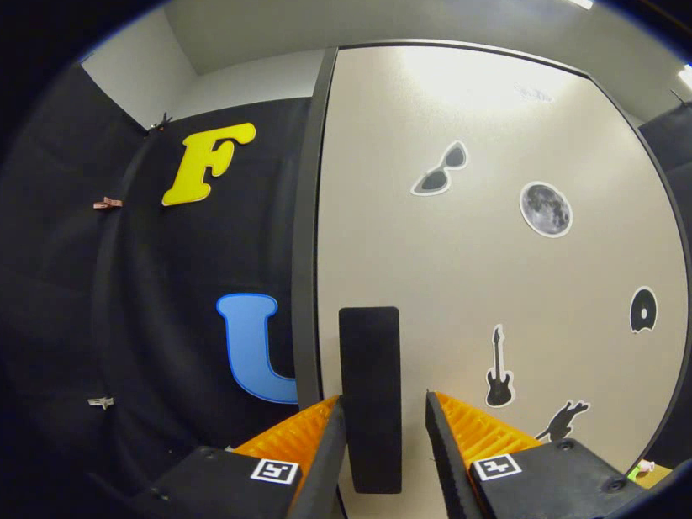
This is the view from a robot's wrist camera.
* **the door at (515, 281) observed depth:** 151 mm
* **real distance the point at (526, 104) to the door at (515, 281):** 219 mm
* **real distance the handle at (369, 399) to the point at (197, 375):** 541 mm
* **Euclidean distance the point at (346, 97) to the point at (277, 352):** 531 mm
